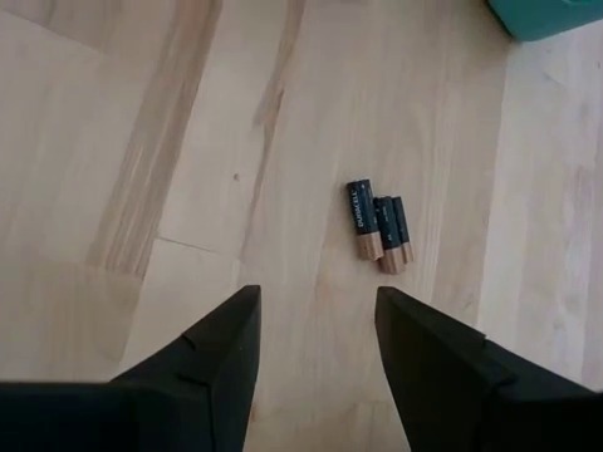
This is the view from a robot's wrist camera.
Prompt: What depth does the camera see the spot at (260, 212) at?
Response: ~22.5cm

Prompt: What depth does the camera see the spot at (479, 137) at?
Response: ~32.1cm

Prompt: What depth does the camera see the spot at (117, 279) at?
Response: ~18.6cm

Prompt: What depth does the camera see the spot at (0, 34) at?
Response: ~17.1cm

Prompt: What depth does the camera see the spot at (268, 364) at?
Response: ~21.9cm

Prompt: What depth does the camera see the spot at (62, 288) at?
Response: ~17.5cm

